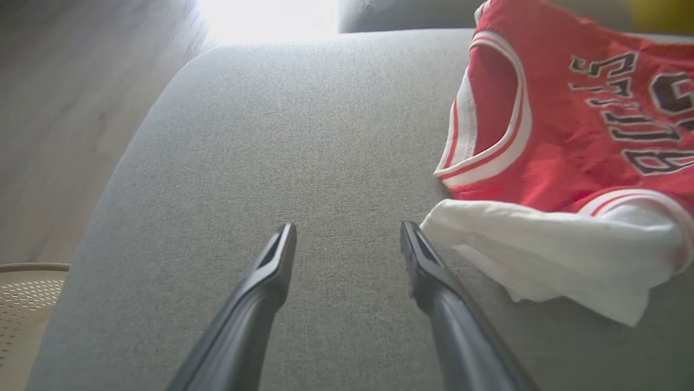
> how far behind point x=340, y=270, depth-wise, is point x=244, y=83 (inches)?
about 4.7 in
> distance camera the floor at x=53, y=135
Measure in inches.
about 31.3 in
> Give me the depth of point x=260, y=152. Measure in inches.
about 8.6 in
> closest to cam between point x=109, y=98 and point x=325, y=104?
point x=325, y=104
> Could you work out the distance between point x=233, y=325 and the floor at x=53, y=135 (inches)?
about 46.3 in
> Camera-to-point x=233, y=325 range (inches)?
about 2.6 in
